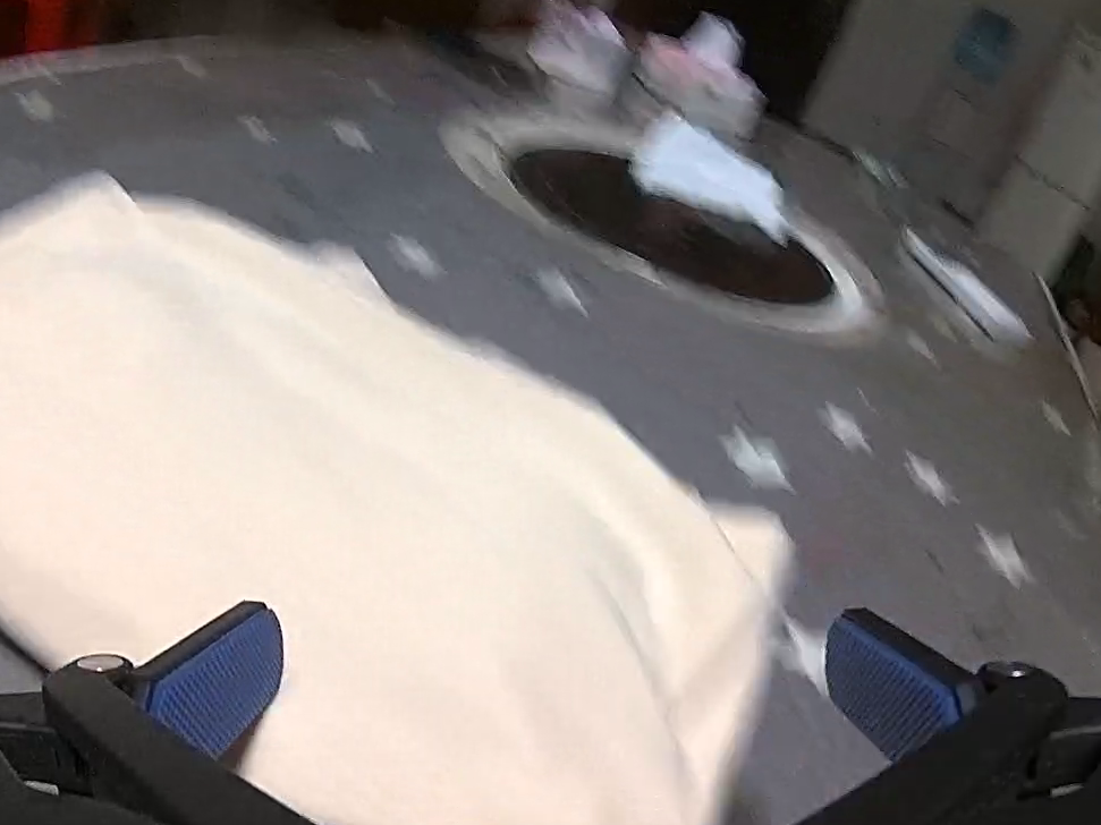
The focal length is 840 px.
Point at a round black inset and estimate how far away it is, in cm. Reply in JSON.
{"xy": [587, 190], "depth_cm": 53.4}
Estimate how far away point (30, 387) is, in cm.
18.9
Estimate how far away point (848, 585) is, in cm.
27.8
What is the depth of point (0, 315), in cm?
20.3
